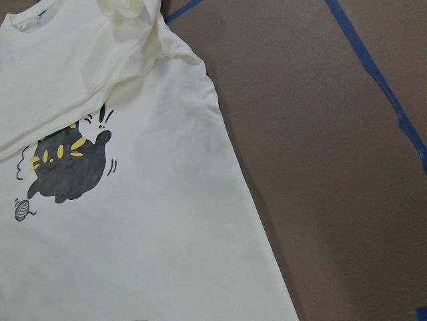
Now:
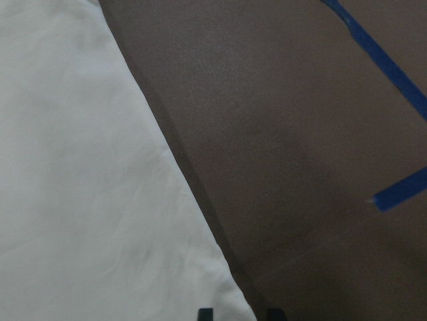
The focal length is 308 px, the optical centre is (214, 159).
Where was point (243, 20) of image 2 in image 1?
[331, 142]
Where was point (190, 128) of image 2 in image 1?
[284, 229]
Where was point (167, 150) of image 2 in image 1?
[267, 245]
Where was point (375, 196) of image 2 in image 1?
[417, 309]
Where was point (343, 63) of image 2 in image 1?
[410, 195]
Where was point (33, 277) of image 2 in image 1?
[186, 312]
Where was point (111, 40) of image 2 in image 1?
[229, 147]
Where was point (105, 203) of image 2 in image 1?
[226, 274]
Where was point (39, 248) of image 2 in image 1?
[188, 294]
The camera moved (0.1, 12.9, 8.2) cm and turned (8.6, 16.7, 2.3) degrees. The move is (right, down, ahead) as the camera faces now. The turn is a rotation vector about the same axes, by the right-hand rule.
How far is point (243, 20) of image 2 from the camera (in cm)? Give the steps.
In image 1: (331, 142)
Lens distortion: small
With the camera's turn undone = (331, 142) rotated by (-8.6, -16.7, -2.3) degrees = (236, 186)
Disparity in y = 186 - 20 = 166 px
Pixels from centre = 186 - 159 = 27 px
Depth = (focal length × move down - pixels from centre × move ahead) / disparity = (308 × 12.9 - 27 × 8.2) / 166 = (3973.2 - 221.4) / 166 = 3751.8 / 166 = 22.6 cm
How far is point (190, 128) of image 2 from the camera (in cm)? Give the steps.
In image 1: (284, 229)
Lens distortion: small
With the camera's turn undone = (284, 229) rotated by (-8.6, -16.7, -2.3) degrees = (198, 276)
Disparity in y = 276 - 128 = 148 px
Pixels from centre = 276 - 159 = 117 px
Depth = (focal length × move down - pixels from centre × move ahead) / disparity = (308 × 12.9 - 117 × 8.2) / 148 = (3973.2 - 959.4) / 148 = 3013.8 / 148 = 20.4 cm
